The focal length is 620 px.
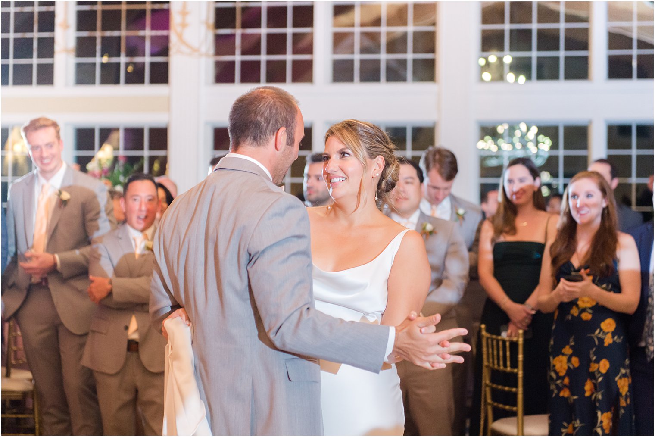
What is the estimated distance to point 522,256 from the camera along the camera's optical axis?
167 inches

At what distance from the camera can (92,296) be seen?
4152mm

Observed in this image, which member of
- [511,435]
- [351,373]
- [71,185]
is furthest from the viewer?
[71,185]

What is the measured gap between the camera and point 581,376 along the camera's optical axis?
347 centimetres

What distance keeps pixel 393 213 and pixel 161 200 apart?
1.70 m

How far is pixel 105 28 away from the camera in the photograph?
722 centimetres

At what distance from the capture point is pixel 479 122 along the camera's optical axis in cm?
675

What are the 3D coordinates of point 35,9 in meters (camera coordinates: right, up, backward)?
(-3.36, 2.40, -7.12)

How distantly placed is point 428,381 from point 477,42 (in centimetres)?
421

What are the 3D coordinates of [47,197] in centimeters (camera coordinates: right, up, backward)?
(-209, 16, -464)

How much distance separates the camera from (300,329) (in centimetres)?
174

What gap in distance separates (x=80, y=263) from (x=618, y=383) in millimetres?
3627

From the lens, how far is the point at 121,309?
13.3ft

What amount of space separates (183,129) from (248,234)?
5460 mm

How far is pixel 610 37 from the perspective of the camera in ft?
22.0

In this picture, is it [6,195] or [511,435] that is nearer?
[511,435]

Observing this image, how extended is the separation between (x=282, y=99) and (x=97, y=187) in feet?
10.4

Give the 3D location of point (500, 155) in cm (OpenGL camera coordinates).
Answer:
(189, 69, -680)

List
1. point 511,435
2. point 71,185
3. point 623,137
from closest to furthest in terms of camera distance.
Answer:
point 511,435 → point 71,185 → point 623,137

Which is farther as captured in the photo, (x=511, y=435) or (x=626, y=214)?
(x=626, y=214)

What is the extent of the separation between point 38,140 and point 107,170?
2.59 metres

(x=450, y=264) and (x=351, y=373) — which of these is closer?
(x=351, y=373)

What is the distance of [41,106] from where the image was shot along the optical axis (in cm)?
703
